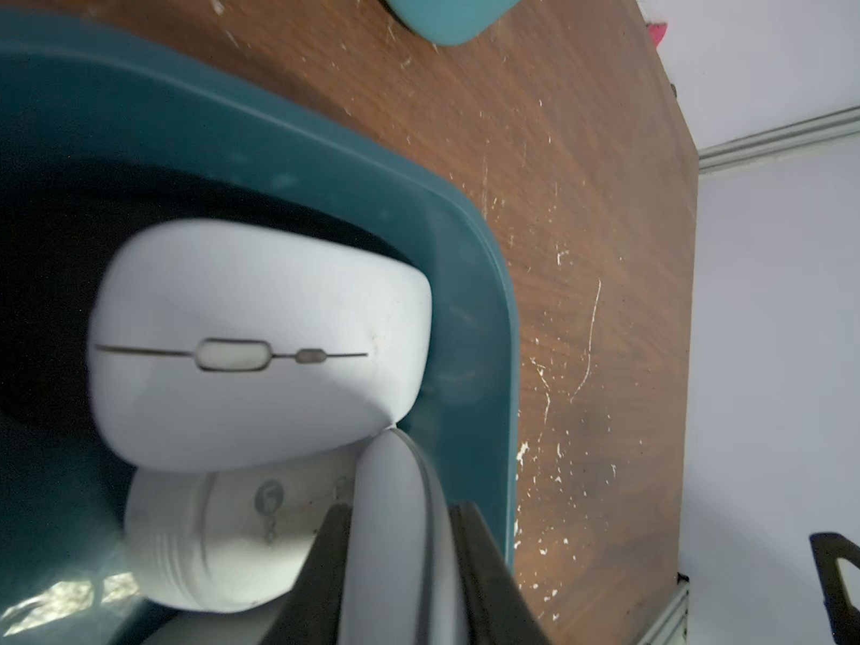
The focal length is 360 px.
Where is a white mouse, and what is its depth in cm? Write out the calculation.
Location: (258, 334)
Opposite edges: (259, 227), (259, 463)
Size in the image = 463 - 227 = 236 px
Actual size ~ 5.4 cm
Distance = focal length * actual size / size in the image = 360 * 5.4 / 236 = 8.2 cm
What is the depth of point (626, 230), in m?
0.398
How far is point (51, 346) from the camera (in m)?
0.088
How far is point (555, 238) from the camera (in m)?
0.289
